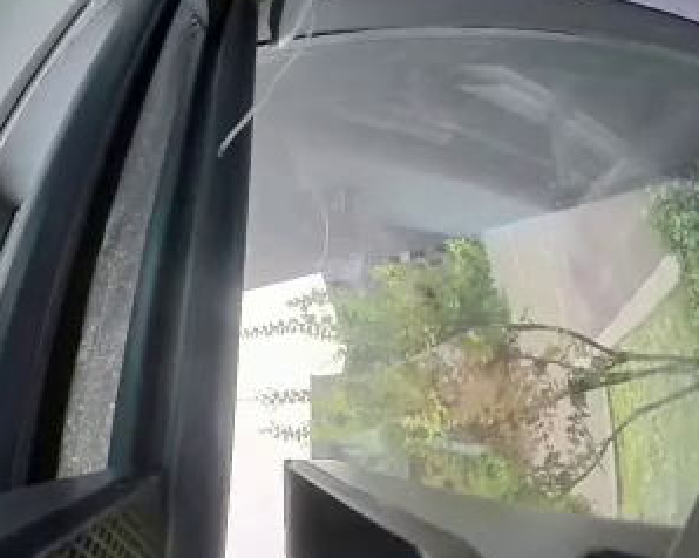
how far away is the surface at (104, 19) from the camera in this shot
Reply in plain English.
The distance from the camera to the surface at (104, 19) is 31.2 centimeters.
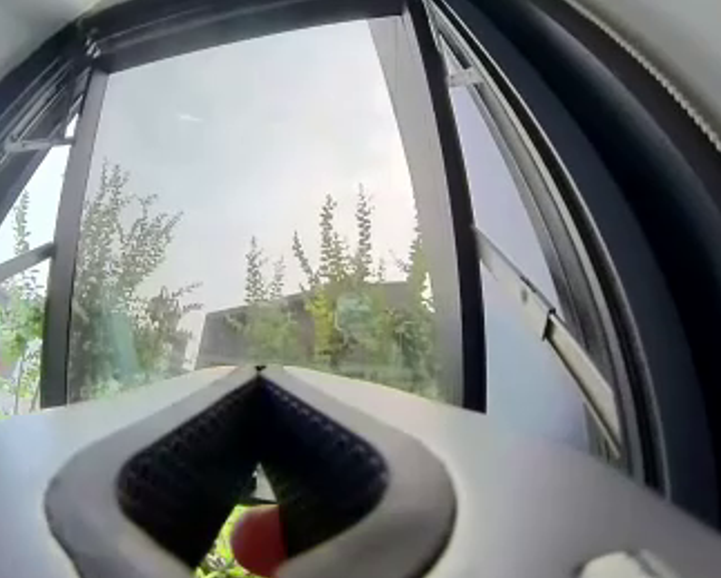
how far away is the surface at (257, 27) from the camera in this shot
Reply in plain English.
The distance from the camera to the surface at (257, 27) is 47.3 centimeters.
